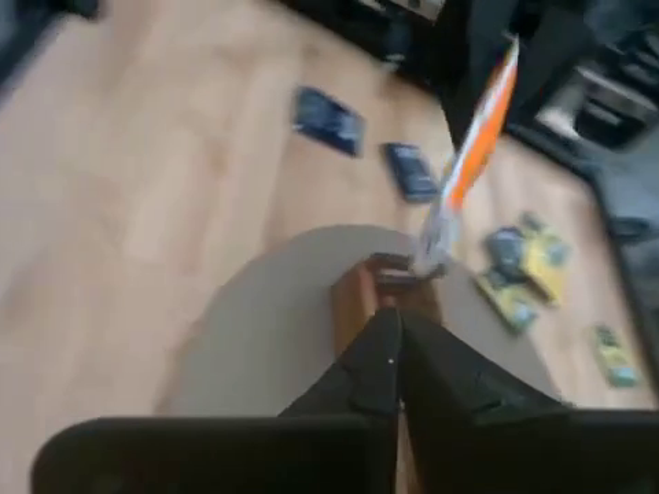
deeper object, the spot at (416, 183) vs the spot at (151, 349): The spot at (416, 183)
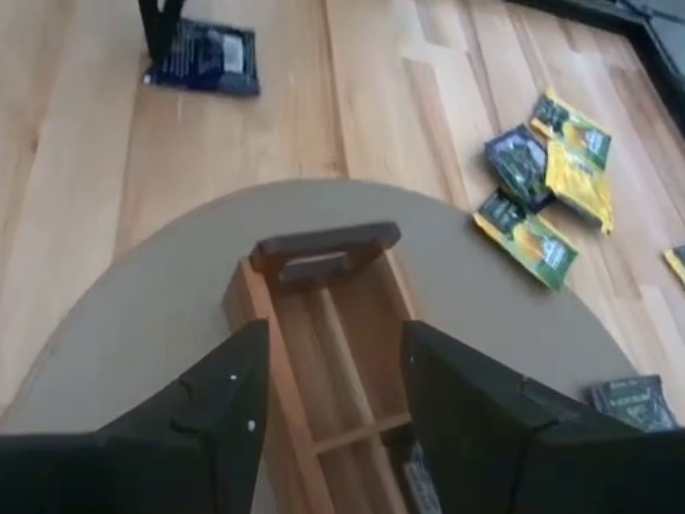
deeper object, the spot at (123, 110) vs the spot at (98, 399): The spot at (123, 110)
